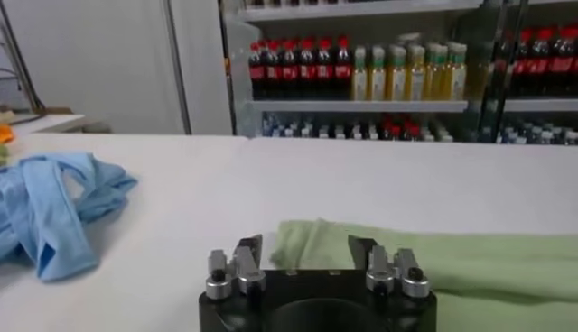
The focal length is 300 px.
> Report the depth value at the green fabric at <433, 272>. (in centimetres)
23.8 centimetres
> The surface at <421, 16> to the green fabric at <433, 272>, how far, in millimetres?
1409 millimetres
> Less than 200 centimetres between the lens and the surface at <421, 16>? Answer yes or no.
yes
